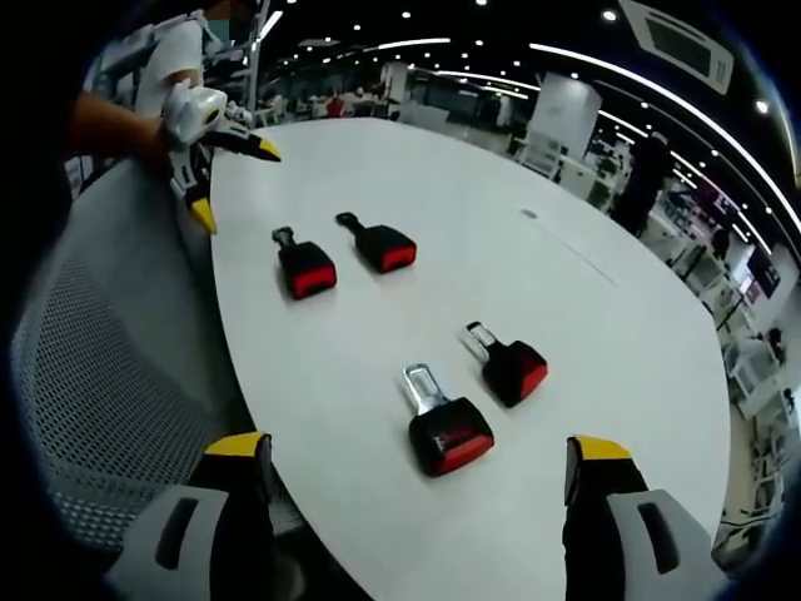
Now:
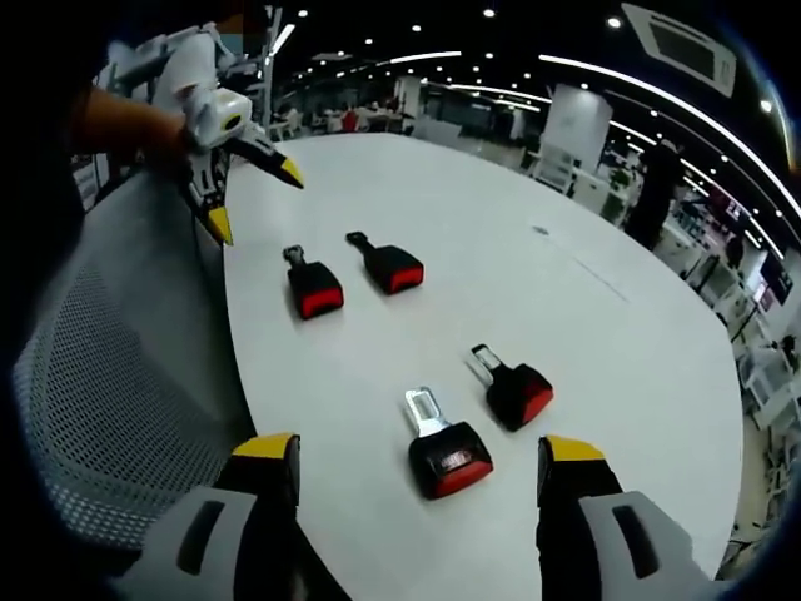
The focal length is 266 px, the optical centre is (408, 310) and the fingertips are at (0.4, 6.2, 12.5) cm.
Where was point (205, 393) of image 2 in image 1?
[197, 379]
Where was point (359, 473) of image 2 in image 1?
[359, 453]
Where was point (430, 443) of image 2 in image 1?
[431, 420]
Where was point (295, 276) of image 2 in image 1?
[286, 256]
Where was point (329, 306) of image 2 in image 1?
[322, 285]
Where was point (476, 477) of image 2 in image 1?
[478, 453]
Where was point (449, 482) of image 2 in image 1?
[452, 458]
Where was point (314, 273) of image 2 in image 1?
[306, 253]
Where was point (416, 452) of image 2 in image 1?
[416, 430]
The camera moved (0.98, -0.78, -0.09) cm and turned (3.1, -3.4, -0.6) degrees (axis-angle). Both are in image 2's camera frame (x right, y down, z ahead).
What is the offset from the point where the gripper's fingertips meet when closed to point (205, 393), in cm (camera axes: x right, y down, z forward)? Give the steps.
Same point in image 1: (197, 379)
Lens distortion: significant, but it mostly cancels in the depth
With the camera's turn undone = (197, 379) rotated by (-3.1, 3.4, 0.6) degrees = (218, 389)
Shift in x = 218 - 205 = 13 px
Pixels from centre = 218 - 408 = -190 px
Depth = (focal length * move right - pixels from centre * move ahead) / shift = (266 * 0.98 - (-190) * (-0.09)) / 13 = (260.68 - 17.1) / 13 = 243.58 / 13 = 18.7 cm
Right of the camera ~ -19.0 cm
Down from the camera ~ 7.9 cm
From the fingertips = (right, down, depth) - fingertips = (-19.0, 7.9, 18.7) - (0.4, 6.2, 12.5) = (-19.4, 1.7, 6.2) cm
Between the fingers? no
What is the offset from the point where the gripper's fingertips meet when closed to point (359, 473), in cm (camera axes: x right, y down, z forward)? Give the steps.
Same point in image 1: (359, 453)
Lens distortion: too large to triangulate
Depth ~ 16.8 cm
Right of the camera ~ -3.6 cm
Down from the camera ~ 12.1 cm
From the fingertips = (right, down, depth) - fingertips = (-3.6, 12.1, 16.8) - (0.4, 6.2, 12.5) = (-4.0, 5.9, 4.3) cm
Between the fingers? no
